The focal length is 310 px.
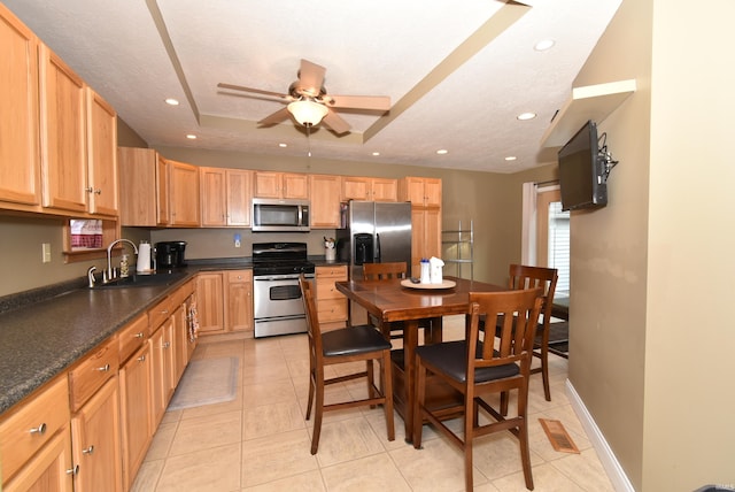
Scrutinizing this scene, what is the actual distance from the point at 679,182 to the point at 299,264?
12.0 ft

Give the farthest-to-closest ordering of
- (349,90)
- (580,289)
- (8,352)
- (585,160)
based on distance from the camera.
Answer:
(349,90) → (580,289) → (585,160) → (8,352)

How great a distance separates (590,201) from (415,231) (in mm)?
3052

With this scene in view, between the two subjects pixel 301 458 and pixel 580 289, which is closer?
pixel 301 458

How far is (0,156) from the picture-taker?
1.15 metres

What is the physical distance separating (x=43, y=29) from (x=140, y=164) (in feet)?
4.82

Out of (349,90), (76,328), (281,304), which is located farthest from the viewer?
(281,304)

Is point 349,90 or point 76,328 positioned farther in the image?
point 349,90

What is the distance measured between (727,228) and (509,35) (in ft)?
4.73

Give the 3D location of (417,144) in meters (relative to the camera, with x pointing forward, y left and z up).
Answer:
(3.93, -0.64, 1.30)

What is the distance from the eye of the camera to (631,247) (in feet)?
5.01

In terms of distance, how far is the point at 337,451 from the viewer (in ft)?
6.16

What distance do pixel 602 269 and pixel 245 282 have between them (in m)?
3.63

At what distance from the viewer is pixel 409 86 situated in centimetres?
273

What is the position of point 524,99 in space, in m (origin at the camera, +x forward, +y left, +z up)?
(2.65, -1.35, 1.26)

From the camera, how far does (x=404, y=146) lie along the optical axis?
4.04 m

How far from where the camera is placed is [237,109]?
125 inches

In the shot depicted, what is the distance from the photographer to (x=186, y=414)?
2.27 meters

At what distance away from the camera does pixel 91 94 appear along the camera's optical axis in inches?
72.0

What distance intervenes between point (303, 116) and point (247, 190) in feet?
6.88

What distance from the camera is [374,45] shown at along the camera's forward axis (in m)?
2.15

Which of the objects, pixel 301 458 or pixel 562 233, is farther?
pixel 562 233

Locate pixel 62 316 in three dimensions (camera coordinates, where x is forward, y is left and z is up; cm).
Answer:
(147, 146, -34)
